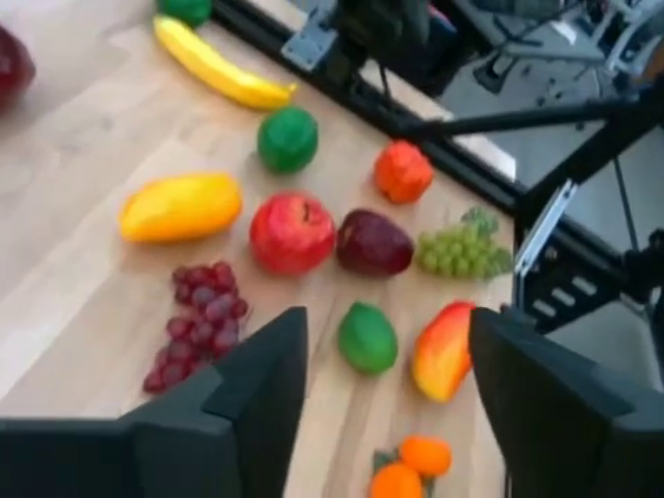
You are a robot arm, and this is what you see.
Width across the red apple at pixel column 292, row 223, please. Probably around 7.7 centimetres.
So how far away from us is the red apple at pixel column 292, row 223 in this picture? I'd say 40.0 centimetres.
